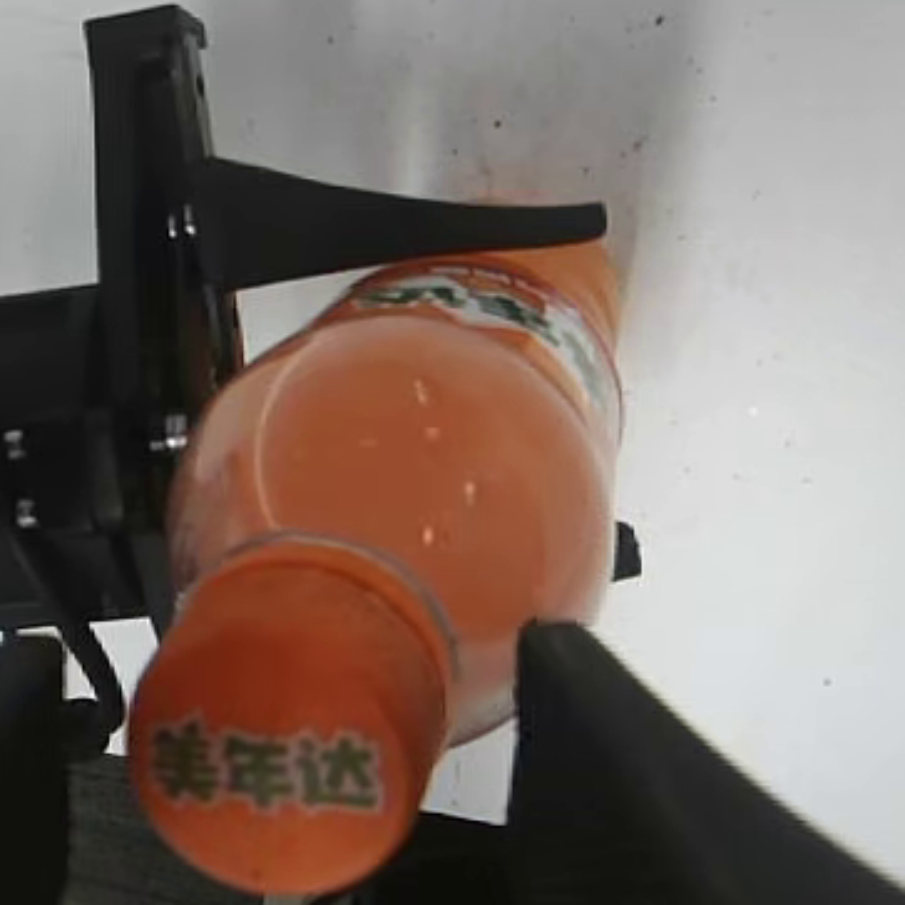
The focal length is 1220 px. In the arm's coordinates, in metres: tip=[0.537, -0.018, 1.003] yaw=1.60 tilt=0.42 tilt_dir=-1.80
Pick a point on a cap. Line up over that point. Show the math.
Cap: at (287, 769)
Spot straight below the gripper: (292, 717)
Gap right in the image ≈ 0.005 m
Gap up in the image ≈ 0.002 m
Image right, in the arm's axes = (cos(yaw), sin(yaw)) = (cos(1.60), sin(1.60)) = (-0.029, 1.000)
Image up, in the arm's axes = (-sin(yaw), cos(yaw)) = (-1.000, -0.029)
Move = gap right × image right + gap up × image up = 0.005 × (-0.029, 1.000) + 0.002 × (-1.000, -0.029) = (-0.002, 0.005) m
New position = tip + move = (0.537, -0.018) + (-0.002, 0.005) = (0.535, -0.013) m
Distance to move = √((-0.002)² + 0.005²) = 0.005 m
Lined up before moving (within 0.02 m)? 0.005 < 0.02, so yes
